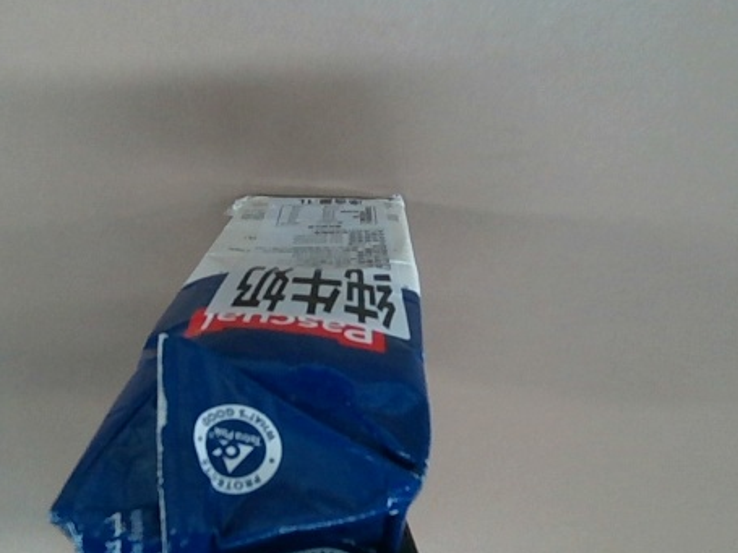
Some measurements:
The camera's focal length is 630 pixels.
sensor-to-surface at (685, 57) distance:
0.263 meters
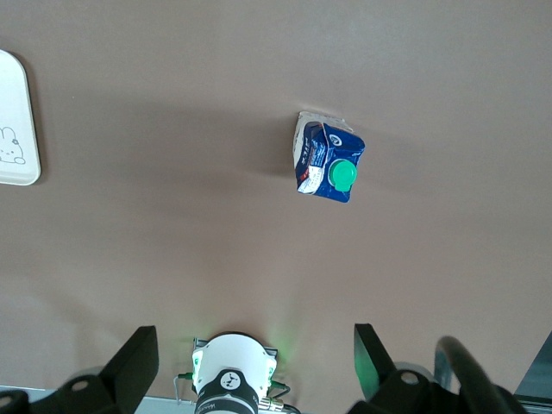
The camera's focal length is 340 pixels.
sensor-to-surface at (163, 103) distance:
0.543 meters
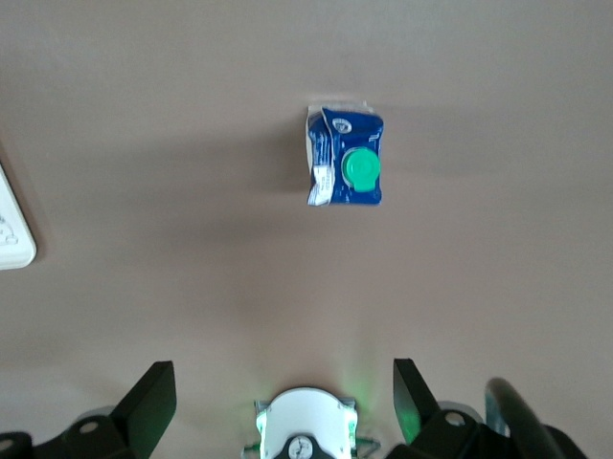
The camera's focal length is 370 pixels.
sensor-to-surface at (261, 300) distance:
0.599 meters
